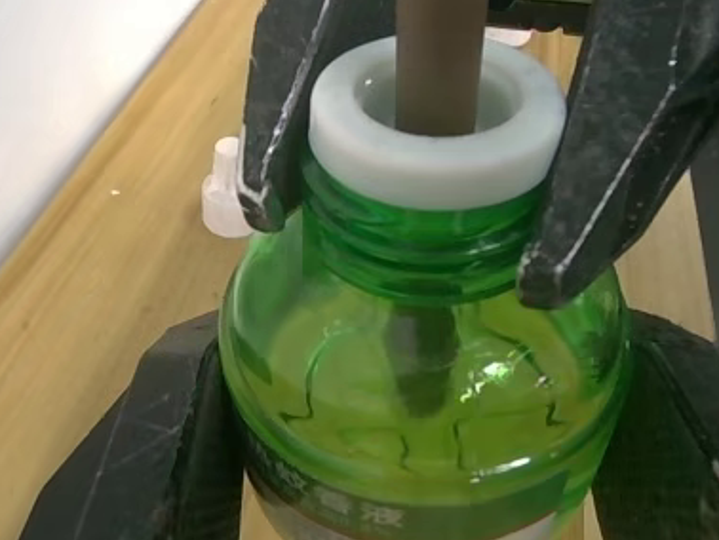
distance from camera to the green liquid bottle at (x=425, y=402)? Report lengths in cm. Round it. 7 centimetres
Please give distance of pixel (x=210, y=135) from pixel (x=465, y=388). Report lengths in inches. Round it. 14 inches
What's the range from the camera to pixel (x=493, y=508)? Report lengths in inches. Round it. 3 inches
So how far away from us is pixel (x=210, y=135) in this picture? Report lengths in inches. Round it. 16 inches
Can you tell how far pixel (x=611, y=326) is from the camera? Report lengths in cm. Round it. 7 centimetres
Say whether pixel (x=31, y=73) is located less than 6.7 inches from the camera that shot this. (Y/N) N
